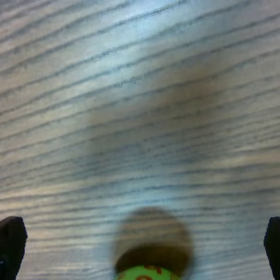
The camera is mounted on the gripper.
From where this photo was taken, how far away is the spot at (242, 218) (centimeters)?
17
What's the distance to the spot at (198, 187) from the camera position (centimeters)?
16
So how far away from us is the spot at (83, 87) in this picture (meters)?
0.15
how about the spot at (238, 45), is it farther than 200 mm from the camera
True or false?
False.
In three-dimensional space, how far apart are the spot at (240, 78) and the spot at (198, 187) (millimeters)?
71
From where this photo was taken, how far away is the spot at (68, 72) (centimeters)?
15
